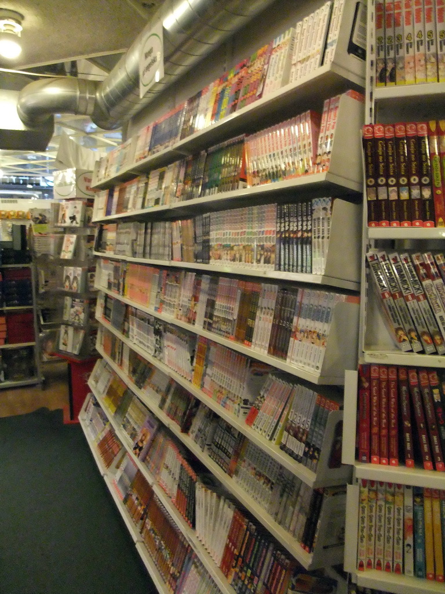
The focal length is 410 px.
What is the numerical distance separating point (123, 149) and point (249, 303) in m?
1.95

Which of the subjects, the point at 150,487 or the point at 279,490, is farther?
the point at 150,487

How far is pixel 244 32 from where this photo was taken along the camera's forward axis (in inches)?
79.2

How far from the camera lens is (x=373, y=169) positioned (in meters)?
1.05

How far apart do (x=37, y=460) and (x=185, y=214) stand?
250cm

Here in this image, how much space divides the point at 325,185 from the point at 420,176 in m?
0.37

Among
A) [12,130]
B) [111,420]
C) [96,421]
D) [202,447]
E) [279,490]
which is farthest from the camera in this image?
[12,130]

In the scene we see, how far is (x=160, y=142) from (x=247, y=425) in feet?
5.17

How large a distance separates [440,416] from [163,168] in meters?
1.87

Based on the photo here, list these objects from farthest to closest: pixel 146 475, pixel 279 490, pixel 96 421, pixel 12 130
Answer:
pixel 12 130
pixel 96 421
pixel 146 475
pixel 279 490

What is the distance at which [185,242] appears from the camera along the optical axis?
2023 millimetres

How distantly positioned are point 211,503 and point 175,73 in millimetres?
2230

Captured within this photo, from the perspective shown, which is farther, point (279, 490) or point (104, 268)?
point (104, 268)

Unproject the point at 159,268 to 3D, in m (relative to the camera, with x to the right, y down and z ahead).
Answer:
(-0.38, -0.17, 2.49)

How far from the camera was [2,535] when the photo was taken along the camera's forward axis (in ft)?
8.36

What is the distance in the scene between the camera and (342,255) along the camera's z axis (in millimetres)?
1186

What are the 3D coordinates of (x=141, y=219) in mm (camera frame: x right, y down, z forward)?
(-601, -571, 3010)

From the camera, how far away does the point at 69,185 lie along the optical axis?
4.30 meters

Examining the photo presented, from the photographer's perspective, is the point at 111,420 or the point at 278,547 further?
the point at 111,420

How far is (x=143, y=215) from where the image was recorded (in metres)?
2.80

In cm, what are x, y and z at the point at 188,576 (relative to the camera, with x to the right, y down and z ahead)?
(-15, 126, 184)

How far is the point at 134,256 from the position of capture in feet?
8.70

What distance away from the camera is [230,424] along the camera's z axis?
1568 millimetres
